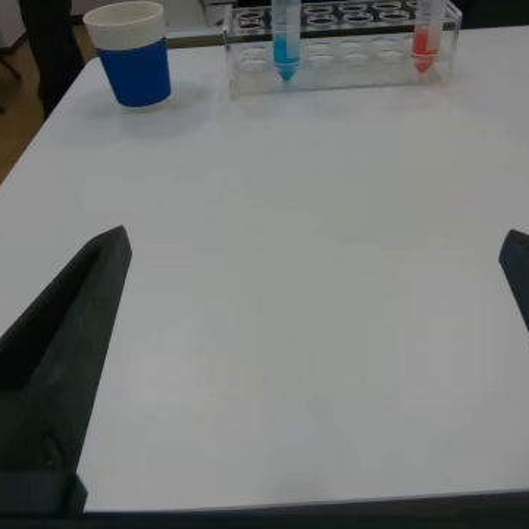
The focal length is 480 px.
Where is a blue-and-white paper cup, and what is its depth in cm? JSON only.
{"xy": [121, 53], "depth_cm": 45.5}
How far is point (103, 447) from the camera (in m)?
0.235
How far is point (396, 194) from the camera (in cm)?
37.4
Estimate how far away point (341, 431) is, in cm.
23.4
